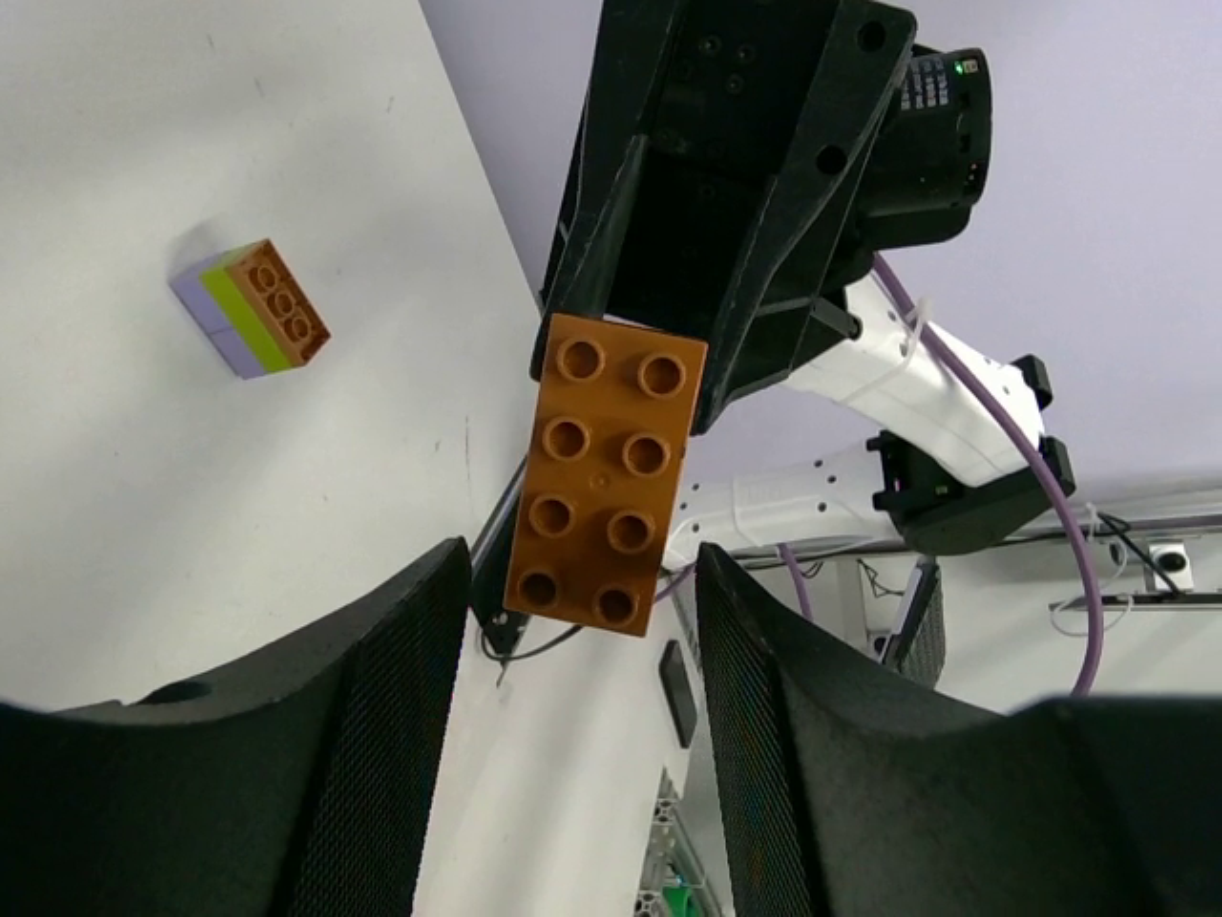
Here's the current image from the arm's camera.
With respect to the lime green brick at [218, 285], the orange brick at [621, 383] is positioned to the right in the frame.
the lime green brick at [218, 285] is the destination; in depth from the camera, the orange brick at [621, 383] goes farther
